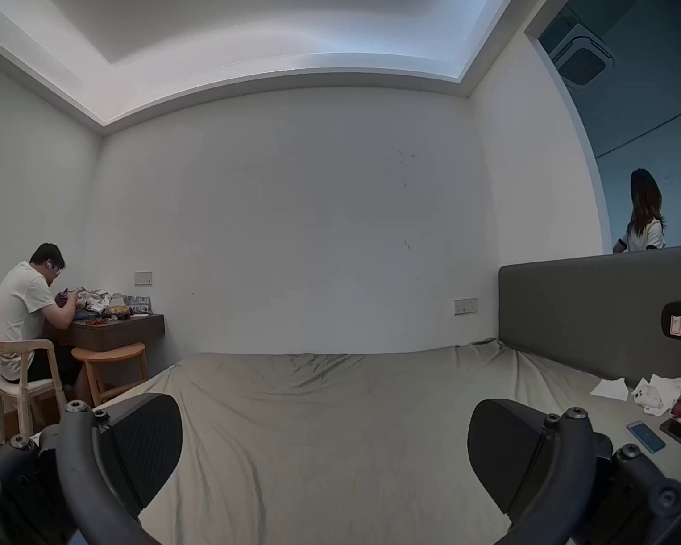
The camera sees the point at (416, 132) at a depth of 1.54 m.
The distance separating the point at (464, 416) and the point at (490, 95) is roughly 1.93 m.
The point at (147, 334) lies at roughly 1.24 m from the camera.
